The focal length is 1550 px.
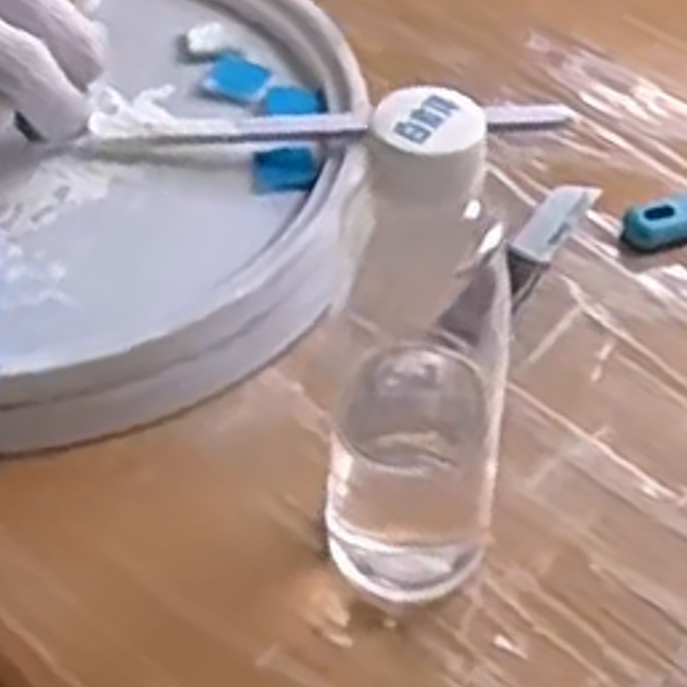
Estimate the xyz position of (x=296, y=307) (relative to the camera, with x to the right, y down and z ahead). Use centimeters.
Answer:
(-1.8, -1.4, 59.1)

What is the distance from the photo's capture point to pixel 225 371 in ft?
1.94

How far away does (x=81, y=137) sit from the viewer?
25.55 inches

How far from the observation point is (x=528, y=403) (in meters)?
0.59

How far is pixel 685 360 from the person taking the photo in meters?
0.61

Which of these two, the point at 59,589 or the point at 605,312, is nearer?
the point at 59,589

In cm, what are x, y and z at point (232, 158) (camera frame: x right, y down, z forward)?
(-4.6, -7.8, 65.2)

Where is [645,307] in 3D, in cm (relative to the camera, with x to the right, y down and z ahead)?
(12.2, -1.4, 62.5)

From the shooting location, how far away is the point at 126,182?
2.115ft

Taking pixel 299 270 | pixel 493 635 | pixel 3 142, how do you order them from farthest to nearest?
pixel 3 142 > pixel 299 270 > pixel 493 635

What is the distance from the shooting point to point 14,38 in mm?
589

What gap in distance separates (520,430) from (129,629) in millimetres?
162

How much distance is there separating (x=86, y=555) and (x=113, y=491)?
2.9 cm

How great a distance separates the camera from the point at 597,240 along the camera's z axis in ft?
2.16

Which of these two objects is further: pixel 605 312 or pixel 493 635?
pixel 605 312

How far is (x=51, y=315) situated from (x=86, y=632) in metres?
0.13

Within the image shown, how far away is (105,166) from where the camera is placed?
0.65m

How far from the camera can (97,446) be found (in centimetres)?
57.9

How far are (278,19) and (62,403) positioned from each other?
8.64 inches

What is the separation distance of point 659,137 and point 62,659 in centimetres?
35.5

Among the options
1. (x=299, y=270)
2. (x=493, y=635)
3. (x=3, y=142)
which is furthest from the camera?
(x=3, y=142)

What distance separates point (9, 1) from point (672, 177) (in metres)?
0.30

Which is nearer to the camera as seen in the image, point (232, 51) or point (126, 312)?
point (126, 312)
